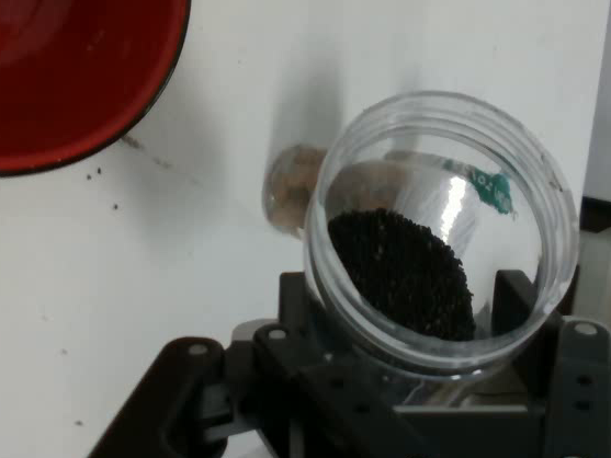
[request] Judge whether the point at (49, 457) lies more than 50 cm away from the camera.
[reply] Nope.
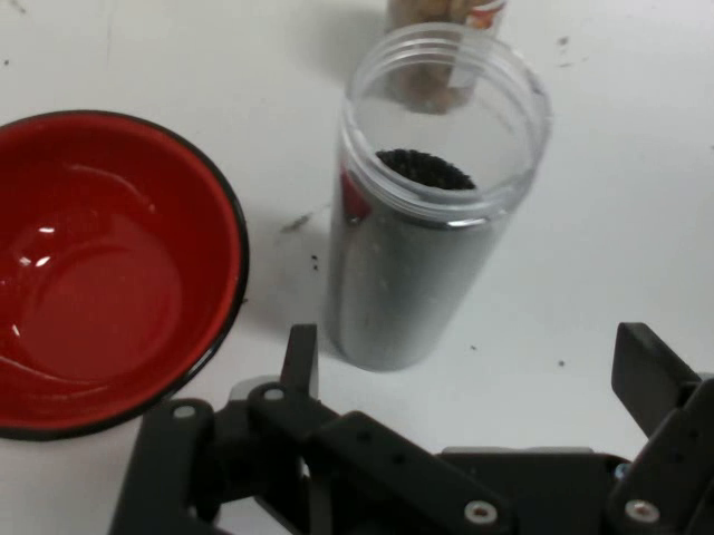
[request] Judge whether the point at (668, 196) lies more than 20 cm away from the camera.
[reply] Yep.
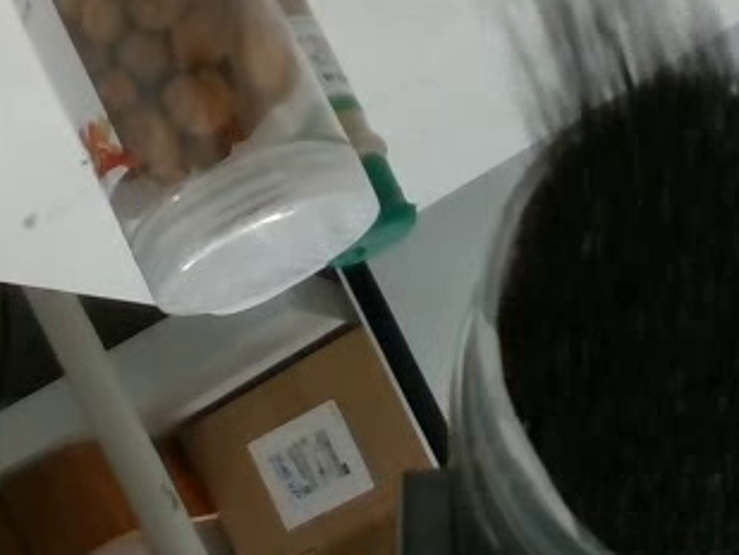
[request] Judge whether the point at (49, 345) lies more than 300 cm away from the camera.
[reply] Nope.
